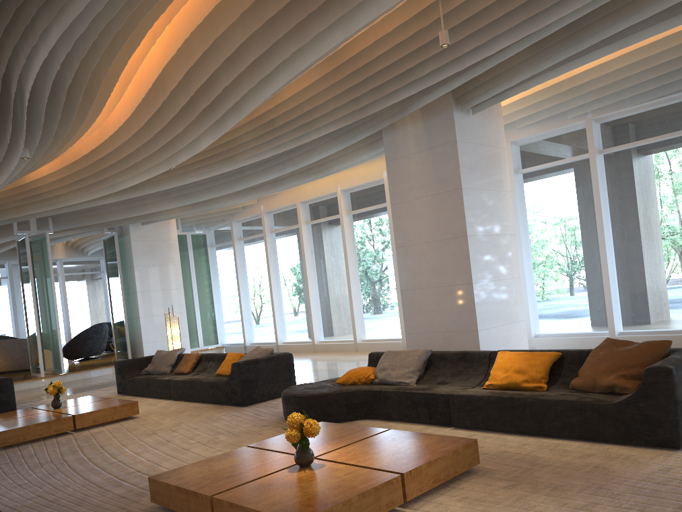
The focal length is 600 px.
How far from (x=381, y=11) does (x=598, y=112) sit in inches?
211

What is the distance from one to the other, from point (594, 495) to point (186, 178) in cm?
879

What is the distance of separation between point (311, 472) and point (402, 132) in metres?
5.81

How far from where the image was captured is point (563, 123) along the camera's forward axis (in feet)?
30.5

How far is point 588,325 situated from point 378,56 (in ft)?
17.9

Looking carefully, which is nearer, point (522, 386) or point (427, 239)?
point (522, 386)

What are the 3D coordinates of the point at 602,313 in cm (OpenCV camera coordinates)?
(408, 90, 915)

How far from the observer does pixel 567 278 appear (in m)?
9.55

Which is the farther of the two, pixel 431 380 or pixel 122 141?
pixel 122 141

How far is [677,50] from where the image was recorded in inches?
292

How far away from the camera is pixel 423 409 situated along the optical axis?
5.45 metres

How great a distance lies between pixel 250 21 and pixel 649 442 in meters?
4.78

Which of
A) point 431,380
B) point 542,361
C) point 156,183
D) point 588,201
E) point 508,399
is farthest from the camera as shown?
point 156,183

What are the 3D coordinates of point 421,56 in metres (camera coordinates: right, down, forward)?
(0.85, -2.10, 6.44)

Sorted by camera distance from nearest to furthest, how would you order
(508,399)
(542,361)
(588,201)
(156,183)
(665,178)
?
(508,399)
(542,361)
(665,178)
(588,201)
(156,183)

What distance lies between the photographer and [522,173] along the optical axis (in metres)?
10.1

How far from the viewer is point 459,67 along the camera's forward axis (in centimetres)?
636

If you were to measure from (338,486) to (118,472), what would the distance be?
260 cm

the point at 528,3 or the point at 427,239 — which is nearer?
the point at 528,3

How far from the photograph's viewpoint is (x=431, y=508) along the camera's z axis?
3397 mm

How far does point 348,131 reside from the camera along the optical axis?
8955mm

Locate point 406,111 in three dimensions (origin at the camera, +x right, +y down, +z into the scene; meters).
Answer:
(0.84, -1.86, 7.79)

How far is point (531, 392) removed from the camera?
489 centimetres
